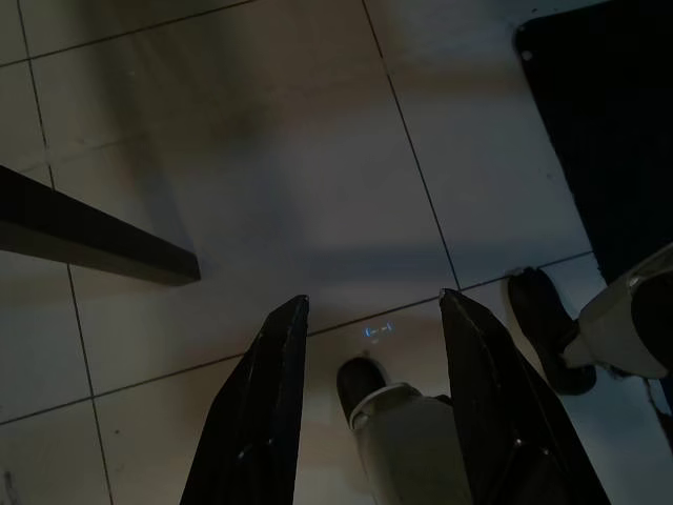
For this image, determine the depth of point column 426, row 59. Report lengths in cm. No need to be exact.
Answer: 69 cm
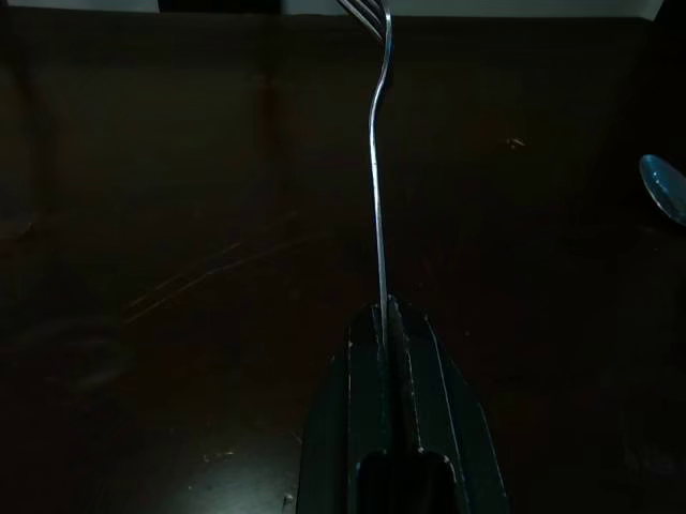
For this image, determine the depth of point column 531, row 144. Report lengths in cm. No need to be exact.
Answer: 34 cm
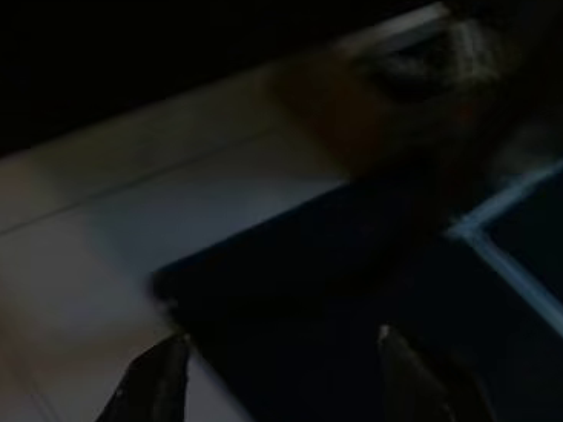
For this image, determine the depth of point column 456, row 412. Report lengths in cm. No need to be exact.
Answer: 8 cm
